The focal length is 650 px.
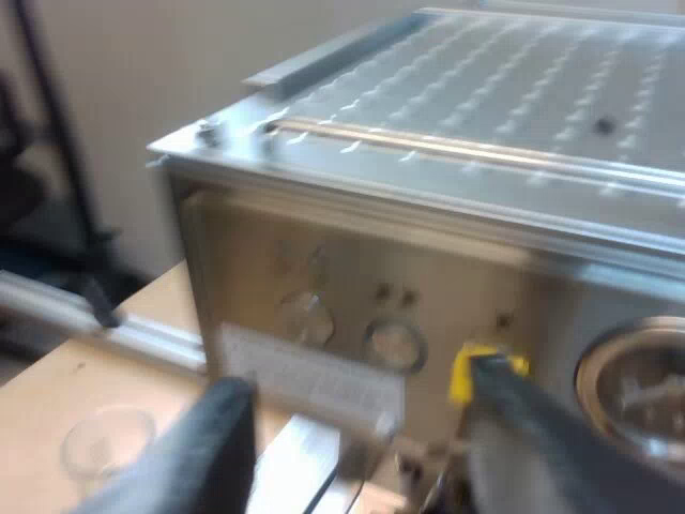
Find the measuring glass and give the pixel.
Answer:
[102,444]

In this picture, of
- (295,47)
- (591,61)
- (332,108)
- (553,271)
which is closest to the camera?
(553,271)

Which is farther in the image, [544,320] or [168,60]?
[168,60]

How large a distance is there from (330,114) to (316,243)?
2.50 inches

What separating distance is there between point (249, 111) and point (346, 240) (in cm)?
7.7

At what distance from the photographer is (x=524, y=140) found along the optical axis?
0.211 meters

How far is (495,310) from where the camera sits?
7.16 inches

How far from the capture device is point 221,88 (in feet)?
3.192

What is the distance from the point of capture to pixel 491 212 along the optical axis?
0.171 m

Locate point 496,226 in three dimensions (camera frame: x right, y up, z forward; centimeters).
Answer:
(3.7, 1.1, 17.0)

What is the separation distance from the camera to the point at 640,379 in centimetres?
17.9

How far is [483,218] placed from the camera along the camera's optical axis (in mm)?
170

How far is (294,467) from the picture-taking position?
44.2 centimetres

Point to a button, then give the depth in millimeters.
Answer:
(394, 345), 203 millimeters

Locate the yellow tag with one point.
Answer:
(462, 375)

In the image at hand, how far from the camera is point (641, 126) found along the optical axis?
21.9cm

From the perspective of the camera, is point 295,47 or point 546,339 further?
point 295,47

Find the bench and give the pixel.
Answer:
(54, 396)

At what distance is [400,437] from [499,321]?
0.214 ft

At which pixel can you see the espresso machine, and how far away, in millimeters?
(514,246), 170 millimeters

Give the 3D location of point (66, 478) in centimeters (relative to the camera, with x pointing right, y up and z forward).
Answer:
(-21.7, -16.0, 50.3)

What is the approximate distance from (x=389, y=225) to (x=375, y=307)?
0.030m
